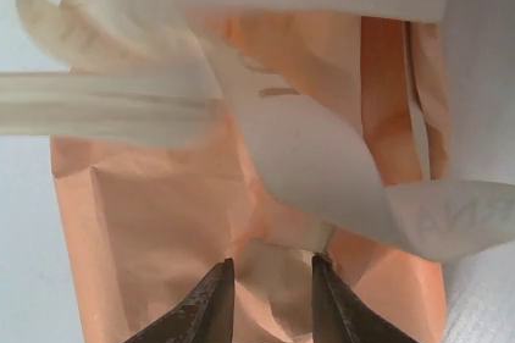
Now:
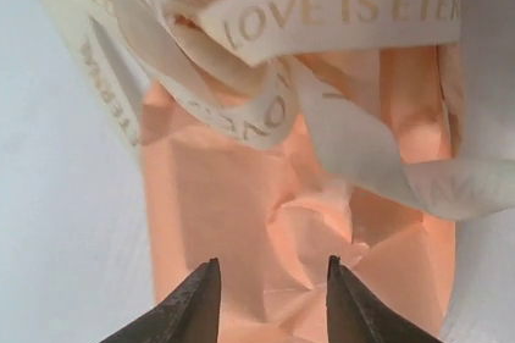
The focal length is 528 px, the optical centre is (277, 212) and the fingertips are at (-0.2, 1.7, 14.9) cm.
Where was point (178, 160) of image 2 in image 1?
[106, 194]
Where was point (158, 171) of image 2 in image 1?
[80, 208]
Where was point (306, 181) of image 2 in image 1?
[269, 213]
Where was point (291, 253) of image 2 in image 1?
[261, 300]
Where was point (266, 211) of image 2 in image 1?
[225, 250]
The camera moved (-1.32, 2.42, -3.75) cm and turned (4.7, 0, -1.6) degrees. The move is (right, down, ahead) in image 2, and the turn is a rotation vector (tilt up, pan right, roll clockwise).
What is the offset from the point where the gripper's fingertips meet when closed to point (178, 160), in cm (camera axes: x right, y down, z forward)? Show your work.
Same point in image 1: (106, 194)
Lens distortion: small
Without the rotation = (106, 194) rotated by (-4.7, 0, 1.6) degrees = (106, 233)
Parallax in y = 233 - 160 = 73 px
Pixels from centre = 233 - 212 = 21 px
Depth = (focal length · move down - pixels from centre · move ahead) / parallax = (528 · 2.42 - 21 · (-3.75)) / 73 = (1277.76 - (-78.75)) / 73 = 1356.51 / 73 = 18.6 cm
Right of the camera = (x - centre x) · depth / focal length = (178 - 277) · 18.6 / 528 = -3.5 cm
Down from the camera = (y - centre y) · depth / focal length = (160 - 212) · 18.6 / 528 = -1.8 cm
From the fingertips = (right, down, depth) - fingertips = (-3.5, -1.8, 18.6) - (-0.2, 1.7, 14.9) = (-3.3, -3.5, 3.7) cm
Between the fingers? no
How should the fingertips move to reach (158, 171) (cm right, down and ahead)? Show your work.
Same point in image 1: (80, 208)
Lens distortion: small
Without the rotation = (80, 208) rotated by (-4.7, 0, 1.6) degrees = (79, 246)
Parallax in x = 79 - 158 = -79 px
Pixels from centre = 79 - 277 = -198 px
Depth = (focal length · move right - pixels from centre · move ahead) / parallax = (528 · (-1.32) - (-198) · (-3.75)) / (-79) = (-696.96 - 742.5) / (-79) = -1439.46 / (-79) = 18.2 cm
Right of the camera = (x - centre x) · depth / focal length = (158 - 277) · 18.2 / 528 = -4.1 cm
Down from the camera = (y - centre y) · depth / focal length = (171 - 212) · 18.2 / 528 = -1.4 cm
From the fingertips = (right, down, depth) - fingertips = (-4.1, -1.4, 18.2) - (-0.2, 1.7, 14.9) = (-3.9, -3.1, 3.3) cm
Between the fingers? no
